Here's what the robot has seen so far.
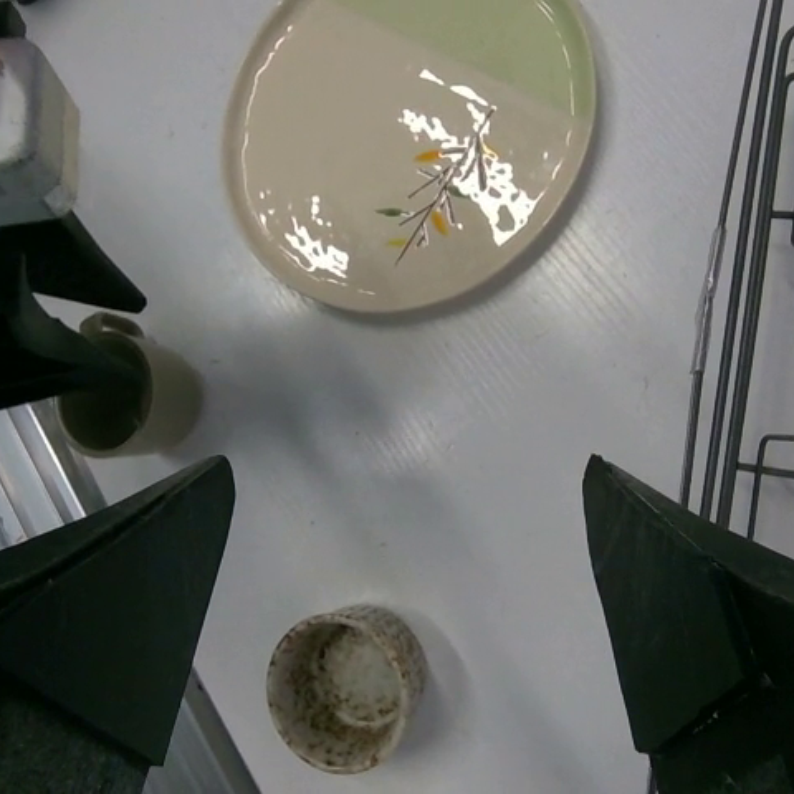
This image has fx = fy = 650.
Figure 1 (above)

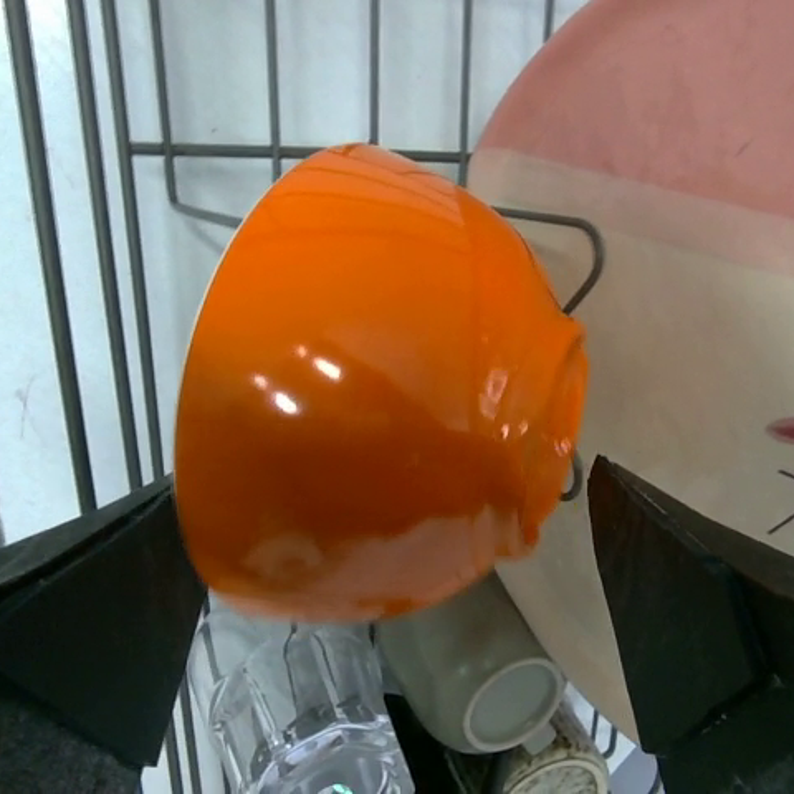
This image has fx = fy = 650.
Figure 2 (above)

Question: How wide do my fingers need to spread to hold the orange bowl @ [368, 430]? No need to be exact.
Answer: 8 cm

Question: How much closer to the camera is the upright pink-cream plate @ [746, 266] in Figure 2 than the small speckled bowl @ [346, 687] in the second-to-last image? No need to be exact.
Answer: 19 cm

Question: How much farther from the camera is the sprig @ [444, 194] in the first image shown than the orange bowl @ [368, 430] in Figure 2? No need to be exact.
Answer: 22 cm

